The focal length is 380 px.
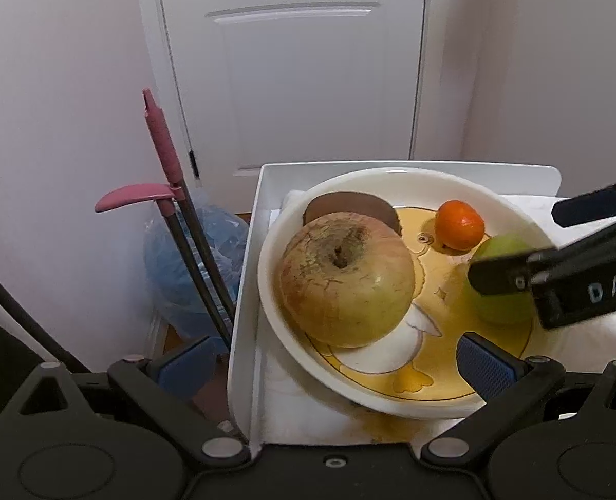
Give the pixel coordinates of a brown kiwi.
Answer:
[352, 206]

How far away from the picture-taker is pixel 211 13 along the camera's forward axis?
0.93 meters

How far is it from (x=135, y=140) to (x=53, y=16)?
18.82 inches

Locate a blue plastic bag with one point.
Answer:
[198,254]

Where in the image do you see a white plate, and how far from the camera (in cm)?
(408, 175), 29.6 cm

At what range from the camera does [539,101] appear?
72.3 cm

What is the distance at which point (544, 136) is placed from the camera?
0.73 m

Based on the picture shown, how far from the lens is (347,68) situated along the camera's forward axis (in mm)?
1067

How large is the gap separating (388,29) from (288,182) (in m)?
0.92

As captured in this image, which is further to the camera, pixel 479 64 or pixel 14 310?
pixel 479 64

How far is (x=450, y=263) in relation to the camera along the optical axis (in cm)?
26.4

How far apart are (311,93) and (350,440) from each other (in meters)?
1.11

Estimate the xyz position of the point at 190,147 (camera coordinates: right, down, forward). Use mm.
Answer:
(-413, -356, 1261)

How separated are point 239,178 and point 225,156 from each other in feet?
0.35

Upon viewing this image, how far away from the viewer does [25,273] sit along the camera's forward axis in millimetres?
536

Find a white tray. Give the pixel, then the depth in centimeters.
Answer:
(245, 331), 20.0 centimeters

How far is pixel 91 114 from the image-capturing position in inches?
29.07

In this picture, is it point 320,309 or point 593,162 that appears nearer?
point 320,309

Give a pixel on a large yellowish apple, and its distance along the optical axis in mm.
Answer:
(347, 280), 182 mm

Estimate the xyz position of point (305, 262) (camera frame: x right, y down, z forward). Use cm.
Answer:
(-0.1, 0.6, 19.3)

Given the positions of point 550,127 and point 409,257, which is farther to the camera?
point 550,127

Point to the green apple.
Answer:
[498,301]

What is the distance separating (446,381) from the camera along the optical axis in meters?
0.20
